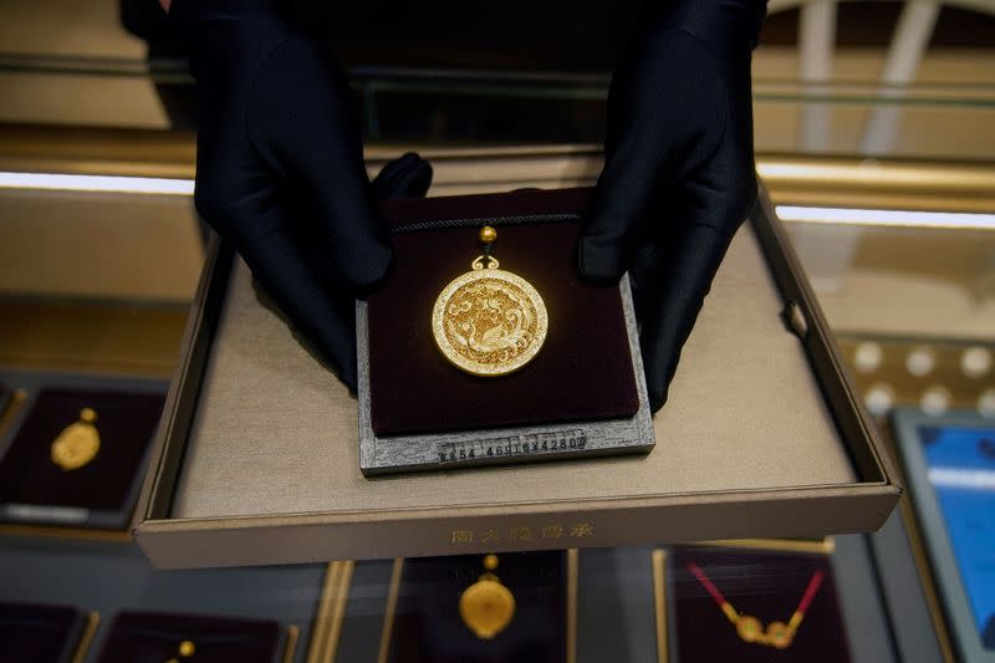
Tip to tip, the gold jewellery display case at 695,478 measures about 30 cm.
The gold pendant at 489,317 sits 40 cm from the camera.
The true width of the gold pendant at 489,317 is 5 cm.
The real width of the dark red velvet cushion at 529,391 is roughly 11 cm.
